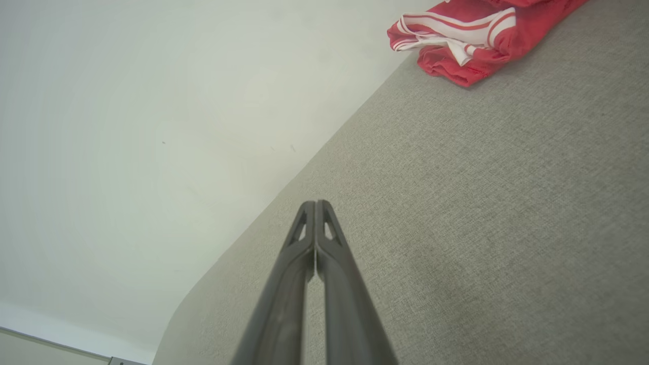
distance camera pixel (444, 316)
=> It's about 154 mm away.
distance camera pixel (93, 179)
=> It's about 611 mm away.
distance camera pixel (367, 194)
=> It's about 279 mm away.
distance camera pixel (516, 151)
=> It's about 177 mm away.
